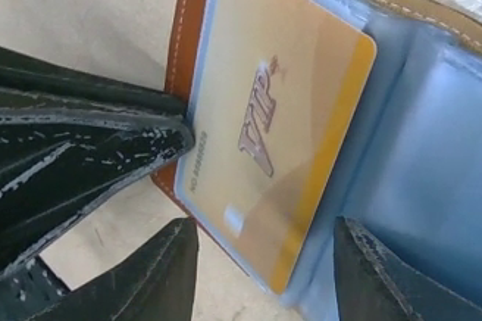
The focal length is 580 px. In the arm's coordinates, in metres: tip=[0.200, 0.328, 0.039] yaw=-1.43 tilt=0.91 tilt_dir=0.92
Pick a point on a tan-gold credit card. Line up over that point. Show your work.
Tan-gold credit card: at (282, 58)
Going straight down, the gripper lands at: (296, 216)
Error right in the picture ≈ -0.004 m
Error up in the picture ≈ 0.043 m
Picture right, in the arm's axes = (cos(yaw), sin(yaw)) = (cos(-1.43), sin(-1.43)) = (0.140, -0.990)
Picture up, in the arm's axes = (-sin(yaw), cos(yaw)) = (0.990, 0.140)
Move = error right × picture right + error up × picture up = -0.004 × (0.140, -0.990) + 0.043 × (0.990, 0.140) = (0.042, 0.010) m
Target = tip + move = (0.200, 0.328) + (0.042, 0.010) = (0.242, 0.338) m
Length of the move = √(0.042² + 0.010²) = 0.043 m
Lined up already (within 0.02 m)? 0.043 ≥ 0.02, so no
